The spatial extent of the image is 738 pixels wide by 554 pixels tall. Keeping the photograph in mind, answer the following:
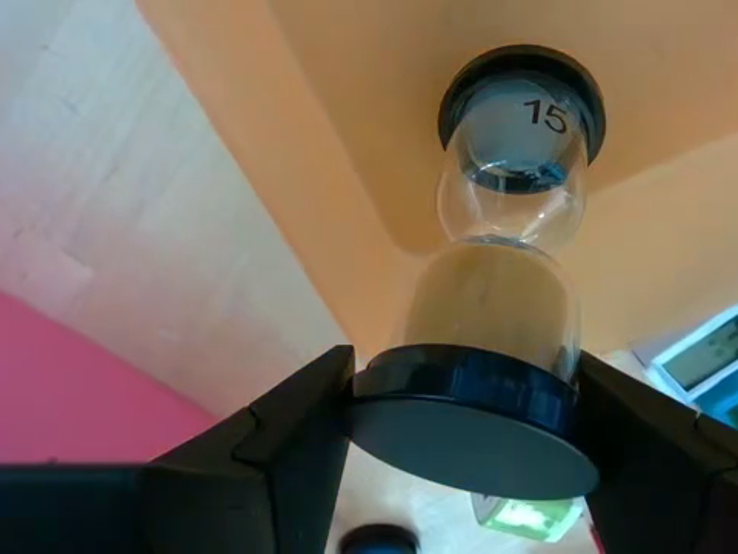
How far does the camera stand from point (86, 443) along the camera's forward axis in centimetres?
17.0

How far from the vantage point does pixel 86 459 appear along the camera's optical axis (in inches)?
6.72

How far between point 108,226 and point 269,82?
76 mm

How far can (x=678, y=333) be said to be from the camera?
18.8cm

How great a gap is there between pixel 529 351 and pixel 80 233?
16.1 cm

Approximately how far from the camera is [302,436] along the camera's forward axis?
0.232 ft

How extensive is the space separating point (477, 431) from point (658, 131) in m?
0.135

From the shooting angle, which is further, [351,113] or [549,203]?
[351,113]

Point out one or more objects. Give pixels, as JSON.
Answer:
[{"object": "glass sand timer", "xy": [503, 245]}]

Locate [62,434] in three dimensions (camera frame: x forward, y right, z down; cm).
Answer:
(16.6, -9.8, 5.1)

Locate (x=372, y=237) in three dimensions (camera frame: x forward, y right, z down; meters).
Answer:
(0.179, 0.002, -0.014)

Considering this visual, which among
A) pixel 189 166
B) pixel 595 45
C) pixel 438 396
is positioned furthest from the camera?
pixel 189 166

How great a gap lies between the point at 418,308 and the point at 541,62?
7.3 cm

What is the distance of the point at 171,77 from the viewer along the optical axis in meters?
0.154

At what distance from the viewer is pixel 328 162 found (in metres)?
0.166

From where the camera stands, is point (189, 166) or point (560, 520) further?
point (560, 520)

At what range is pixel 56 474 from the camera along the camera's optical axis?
0.037m

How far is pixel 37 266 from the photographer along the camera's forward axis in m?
0.185
